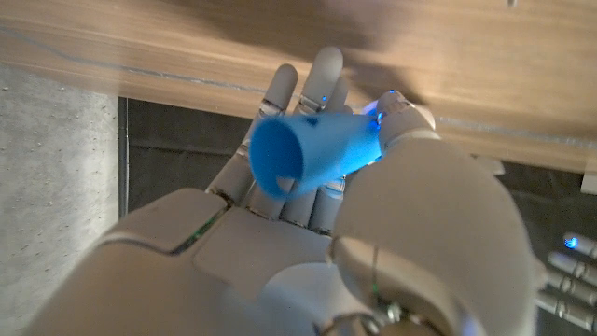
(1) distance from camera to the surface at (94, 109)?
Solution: The surface at (94, 109) sits about 48.1 cm away.
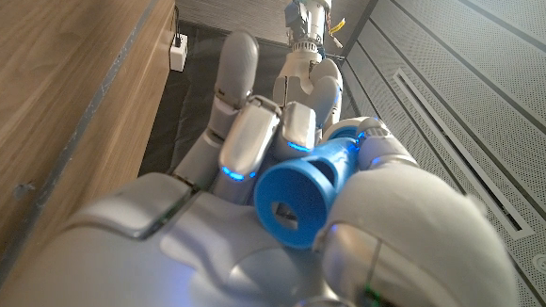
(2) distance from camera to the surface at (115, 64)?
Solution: The surface at (115, 64) sits about 35.2 cm away.
